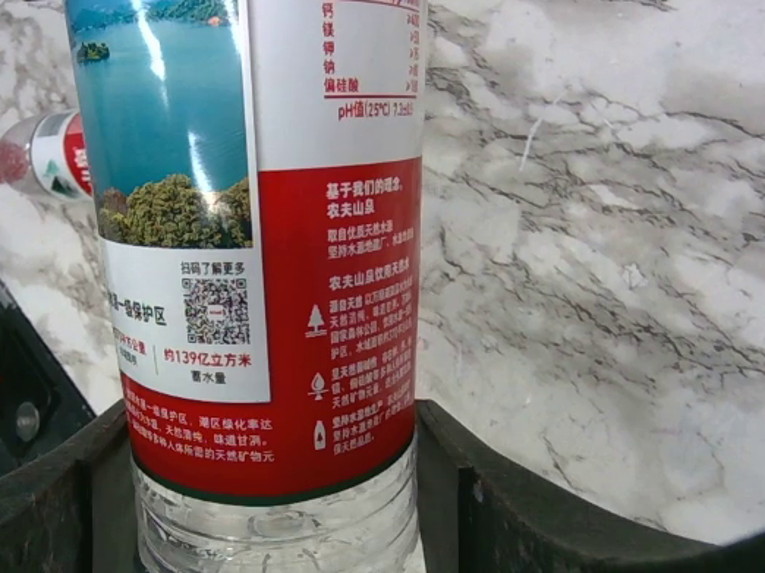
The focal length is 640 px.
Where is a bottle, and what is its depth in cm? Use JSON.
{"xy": [254, 115], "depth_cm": 8.6}
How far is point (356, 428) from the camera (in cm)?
10.6
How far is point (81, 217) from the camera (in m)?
0.487
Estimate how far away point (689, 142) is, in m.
0.262
